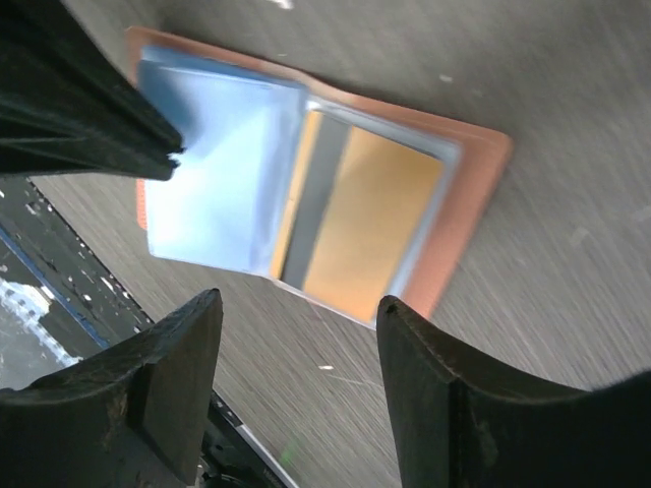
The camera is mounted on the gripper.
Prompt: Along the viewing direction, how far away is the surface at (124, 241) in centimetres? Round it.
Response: 25 cm.

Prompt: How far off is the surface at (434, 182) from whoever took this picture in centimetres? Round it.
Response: 16 cm.

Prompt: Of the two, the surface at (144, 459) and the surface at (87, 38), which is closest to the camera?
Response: The surface at (144, 459).

